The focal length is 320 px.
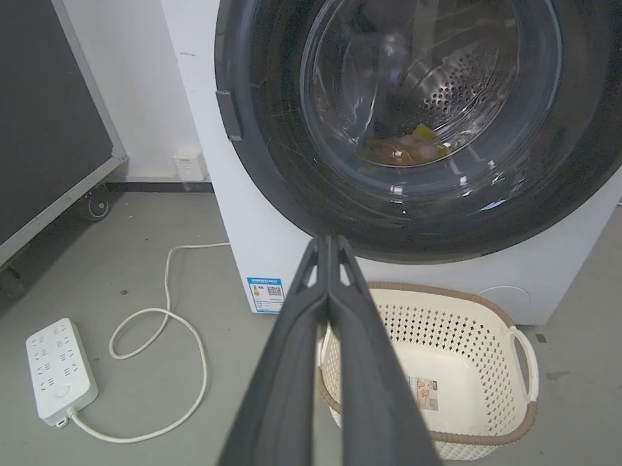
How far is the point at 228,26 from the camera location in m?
0.344

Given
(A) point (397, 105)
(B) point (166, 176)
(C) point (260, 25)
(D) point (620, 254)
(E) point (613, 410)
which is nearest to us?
(C) point (260, 25)

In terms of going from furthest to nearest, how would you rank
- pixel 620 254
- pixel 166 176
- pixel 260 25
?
pixel 166 176 > pixel 620 254 > pixel 260 25

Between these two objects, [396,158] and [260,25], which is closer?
[260,25]

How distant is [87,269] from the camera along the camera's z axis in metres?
0.944

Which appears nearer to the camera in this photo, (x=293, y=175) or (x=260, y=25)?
(x=260, y=25)

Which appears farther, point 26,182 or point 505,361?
point 26,182

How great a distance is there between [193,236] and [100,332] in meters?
0.357

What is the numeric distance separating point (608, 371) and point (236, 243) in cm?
74.1

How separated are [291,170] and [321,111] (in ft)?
0.301

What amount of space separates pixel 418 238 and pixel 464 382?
12.49 inches

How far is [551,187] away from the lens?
1.231 ft

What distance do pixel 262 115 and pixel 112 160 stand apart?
95.3 centimetres

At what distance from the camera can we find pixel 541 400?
0.530m

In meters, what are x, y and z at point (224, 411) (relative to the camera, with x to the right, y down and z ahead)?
(-0.156, 0.323, 0.585)

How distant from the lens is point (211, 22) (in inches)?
14.34

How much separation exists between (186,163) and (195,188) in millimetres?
114

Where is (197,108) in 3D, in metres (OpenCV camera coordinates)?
(-0.153, -0.169, 0.433)

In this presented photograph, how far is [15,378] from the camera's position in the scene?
27.05 inches

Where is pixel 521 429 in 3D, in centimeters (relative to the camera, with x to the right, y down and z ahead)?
(25.6, 24.1, 36.5)

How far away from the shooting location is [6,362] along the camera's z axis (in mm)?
723

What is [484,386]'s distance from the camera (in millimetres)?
532

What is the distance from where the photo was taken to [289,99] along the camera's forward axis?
40.5 cm
